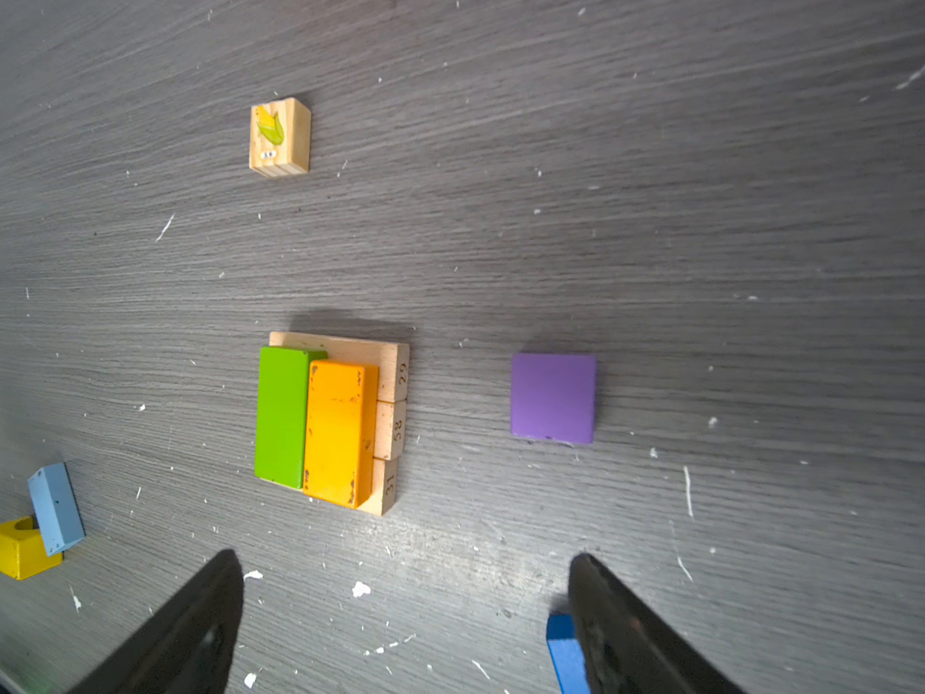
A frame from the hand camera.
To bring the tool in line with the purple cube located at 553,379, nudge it right.
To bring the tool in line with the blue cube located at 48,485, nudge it left.
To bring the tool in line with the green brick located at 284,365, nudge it left.
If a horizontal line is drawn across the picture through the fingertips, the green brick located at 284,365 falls above it.
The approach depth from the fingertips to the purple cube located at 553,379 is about 2.5 inches.
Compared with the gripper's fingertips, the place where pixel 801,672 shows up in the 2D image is lower.
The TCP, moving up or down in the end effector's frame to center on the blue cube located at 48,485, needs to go 5.4 inches down.
